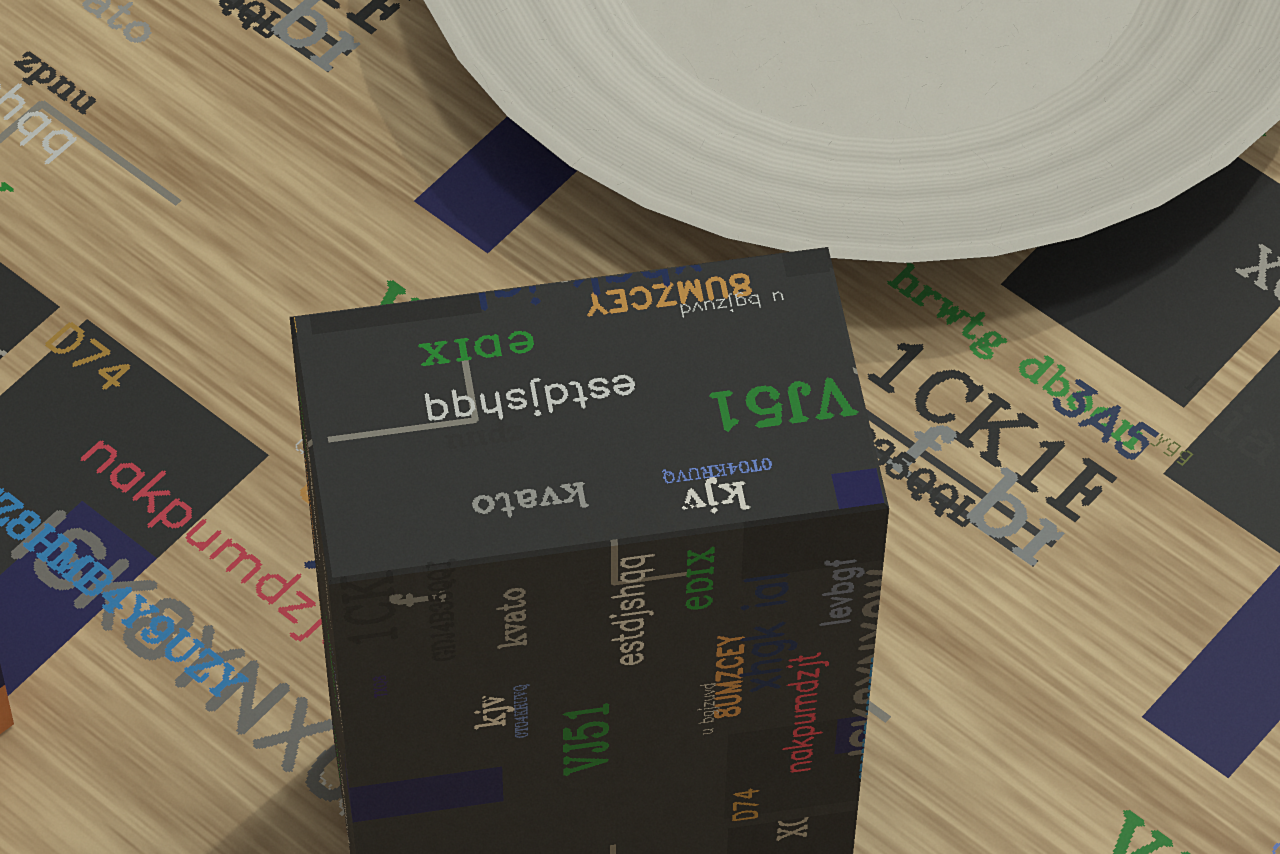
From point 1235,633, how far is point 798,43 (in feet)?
0.61

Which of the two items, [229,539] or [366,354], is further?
[229,539]

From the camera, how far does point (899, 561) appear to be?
3.107ft

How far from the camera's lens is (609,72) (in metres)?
1.01

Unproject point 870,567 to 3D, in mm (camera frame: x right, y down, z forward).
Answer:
(42, 26, 782)

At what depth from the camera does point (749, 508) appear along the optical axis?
76.4cm

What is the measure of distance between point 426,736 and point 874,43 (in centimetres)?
28.0

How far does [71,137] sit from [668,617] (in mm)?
285

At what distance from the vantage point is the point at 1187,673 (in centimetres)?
93.2

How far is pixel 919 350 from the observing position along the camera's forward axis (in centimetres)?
97.8

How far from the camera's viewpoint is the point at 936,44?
1.02 meters

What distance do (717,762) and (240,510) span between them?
16.5 cm

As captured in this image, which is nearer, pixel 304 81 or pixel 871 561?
pixel 871 561

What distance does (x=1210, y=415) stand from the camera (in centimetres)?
96.9

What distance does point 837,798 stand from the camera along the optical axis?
85.4 centimetres

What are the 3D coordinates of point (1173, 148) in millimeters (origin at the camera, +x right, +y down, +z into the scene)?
(123, -64, 988)

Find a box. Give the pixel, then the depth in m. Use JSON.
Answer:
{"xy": [597, 562], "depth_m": 0.765}

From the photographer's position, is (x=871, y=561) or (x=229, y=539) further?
(x=229, y=539)
